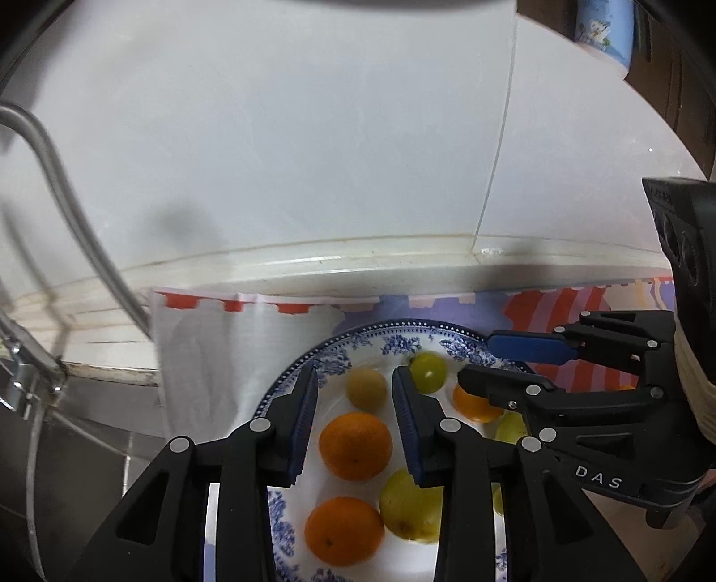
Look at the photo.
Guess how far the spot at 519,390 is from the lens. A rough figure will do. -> About 11 centimetres.
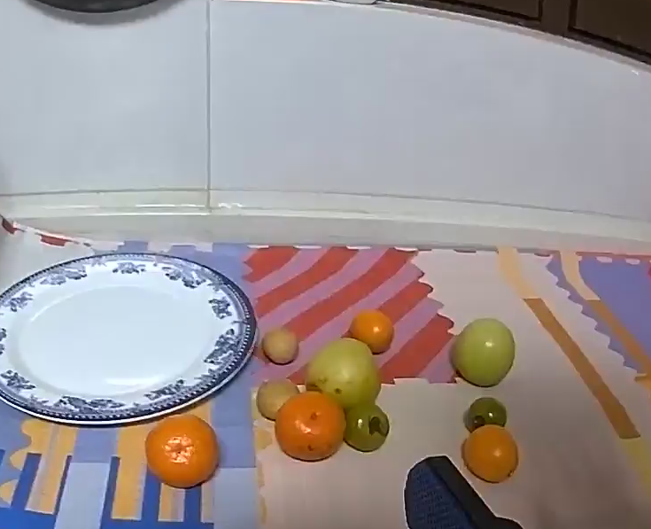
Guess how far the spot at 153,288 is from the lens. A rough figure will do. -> About 45 centimetres.
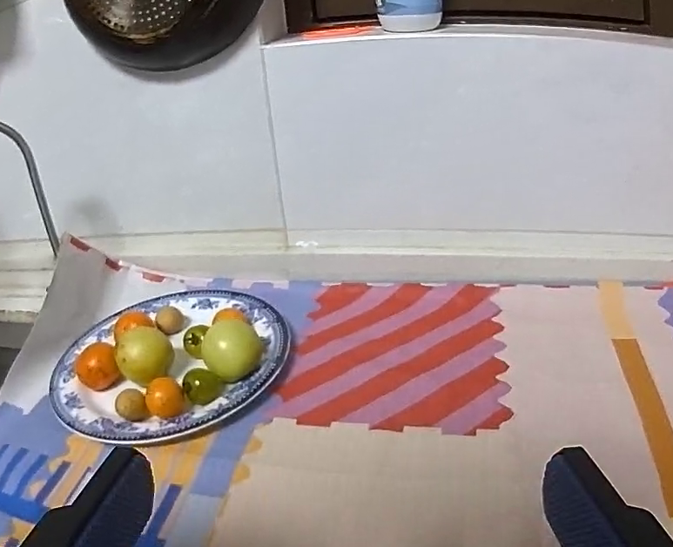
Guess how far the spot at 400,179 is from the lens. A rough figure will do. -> About 49 centimetres.
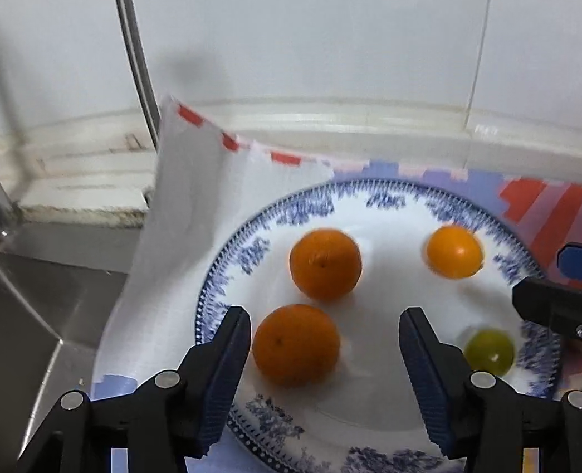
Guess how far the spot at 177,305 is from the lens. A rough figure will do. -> About 20 centimetres.
